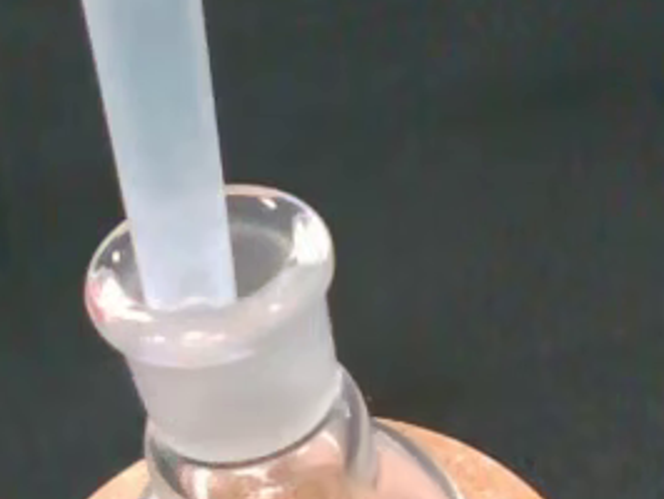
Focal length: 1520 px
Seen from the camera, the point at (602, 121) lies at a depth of 0.35 metres.
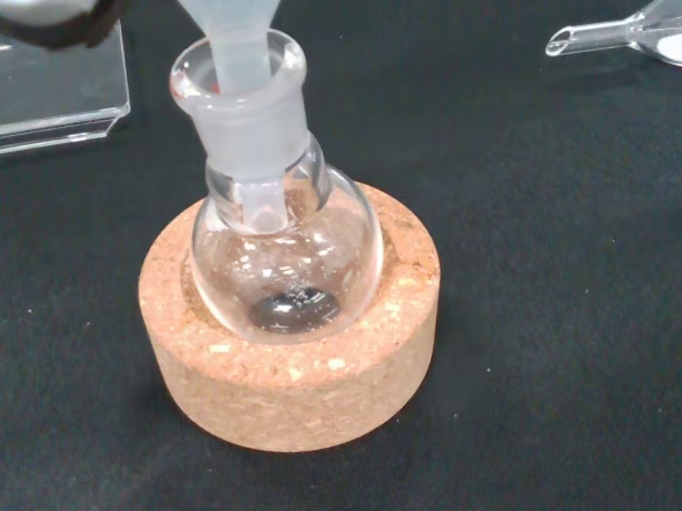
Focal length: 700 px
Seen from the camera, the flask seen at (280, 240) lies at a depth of 0.17 metres.
